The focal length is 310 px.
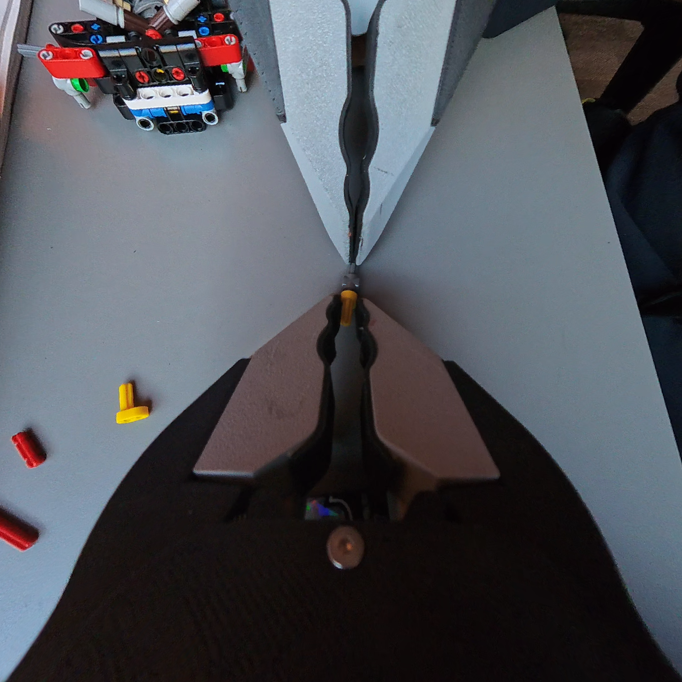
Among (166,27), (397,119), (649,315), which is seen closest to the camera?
(397,119)

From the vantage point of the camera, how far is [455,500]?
6.1cm

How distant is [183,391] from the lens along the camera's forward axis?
0.142 metres

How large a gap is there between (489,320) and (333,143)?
11.0 cm

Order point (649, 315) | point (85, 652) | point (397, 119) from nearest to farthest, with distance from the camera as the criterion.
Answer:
point (85, 652) < point (397, 119) < point (649, 315)

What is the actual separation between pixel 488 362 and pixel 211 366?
13.3cm

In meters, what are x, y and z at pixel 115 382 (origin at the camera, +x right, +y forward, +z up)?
(-0.099, 0.140, -0.018)

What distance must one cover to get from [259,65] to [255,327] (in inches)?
3.94

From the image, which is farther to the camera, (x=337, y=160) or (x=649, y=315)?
(x=649, y=315)

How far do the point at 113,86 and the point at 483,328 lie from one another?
0.220 m

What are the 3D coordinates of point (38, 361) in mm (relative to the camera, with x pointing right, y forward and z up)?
(-131, 140, -8)

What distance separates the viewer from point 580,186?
17.5 cm

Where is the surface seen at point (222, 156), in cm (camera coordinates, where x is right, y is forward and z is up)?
(-6.3, 16.4, 9.9)

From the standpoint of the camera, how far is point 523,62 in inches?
7.46

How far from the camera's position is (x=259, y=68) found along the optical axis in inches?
4.15

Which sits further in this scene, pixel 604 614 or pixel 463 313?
pixel 463 313

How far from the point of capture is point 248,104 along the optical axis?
0.171m

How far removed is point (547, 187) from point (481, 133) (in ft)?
0.166

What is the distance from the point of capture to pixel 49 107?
0.163 metres

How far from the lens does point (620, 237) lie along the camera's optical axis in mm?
193

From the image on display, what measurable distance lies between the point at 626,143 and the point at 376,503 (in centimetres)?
29.3

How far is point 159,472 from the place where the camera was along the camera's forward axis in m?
0.067

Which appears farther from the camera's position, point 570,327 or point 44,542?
point 570,327
